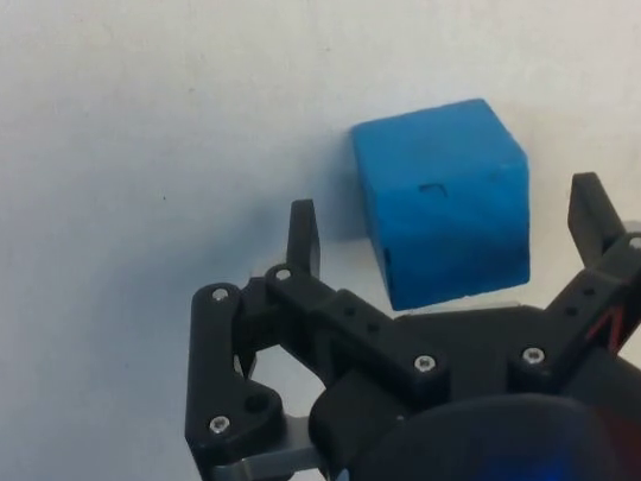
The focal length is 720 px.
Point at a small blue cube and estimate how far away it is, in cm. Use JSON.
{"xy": [444, 171], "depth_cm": 22.5}
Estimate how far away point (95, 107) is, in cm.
25.0
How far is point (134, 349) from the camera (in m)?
0.315
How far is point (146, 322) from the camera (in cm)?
30.7
